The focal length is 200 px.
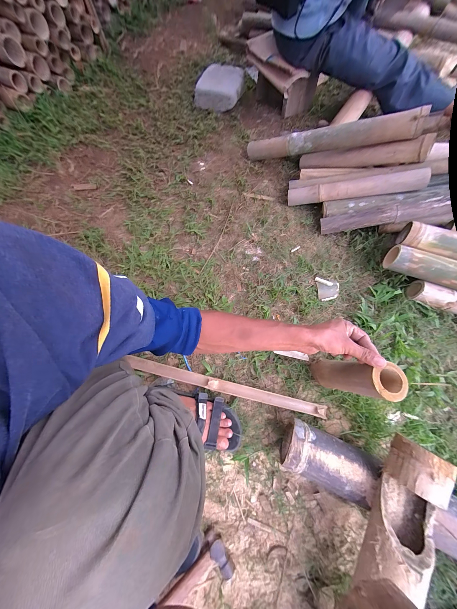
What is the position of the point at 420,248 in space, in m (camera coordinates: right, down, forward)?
(0.541, -0.156, 0.576)

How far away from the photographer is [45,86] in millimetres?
1000

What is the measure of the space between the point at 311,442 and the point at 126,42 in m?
1.982

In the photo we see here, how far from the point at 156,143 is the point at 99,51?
0.810 meters

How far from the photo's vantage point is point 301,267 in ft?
2.268

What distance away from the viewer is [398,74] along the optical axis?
0.793 meters

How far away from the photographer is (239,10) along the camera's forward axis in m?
1.270

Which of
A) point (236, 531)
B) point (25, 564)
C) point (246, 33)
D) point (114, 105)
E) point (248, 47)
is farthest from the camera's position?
point (246, 33)

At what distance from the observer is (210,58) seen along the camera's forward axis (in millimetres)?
1146

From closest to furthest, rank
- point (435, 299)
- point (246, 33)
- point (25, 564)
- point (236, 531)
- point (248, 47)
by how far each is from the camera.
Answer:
1. point (25, 564)
2. point (236, 531)
3. point (435, 299)
4. point (248, 47)
5. point (246, 33)

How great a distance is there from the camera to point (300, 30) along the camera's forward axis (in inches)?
27.74

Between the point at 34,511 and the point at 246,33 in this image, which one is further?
the point at 246,33

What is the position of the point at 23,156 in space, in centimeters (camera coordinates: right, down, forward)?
(-90.8, -65.6, 90.5)

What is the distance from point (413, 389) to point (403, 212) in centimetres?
51.4

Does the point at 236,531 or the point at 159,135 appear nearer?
the point at 236,531

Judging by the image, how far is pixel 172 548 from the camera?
0.132m

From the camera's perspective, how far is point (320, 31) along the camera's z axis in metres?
0.717

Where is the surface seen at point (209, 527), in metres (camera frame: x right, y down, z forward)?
(-0.044, 0.518, 0.474)

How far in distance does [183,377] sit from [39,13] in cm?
173.6

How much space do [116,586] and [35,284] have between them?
187 mm

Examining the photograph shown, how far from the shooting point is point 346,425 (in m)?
0.512

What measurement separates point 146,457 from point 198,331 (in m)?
0.216

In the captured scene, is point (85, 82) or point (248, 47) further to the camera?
point (85, 82)
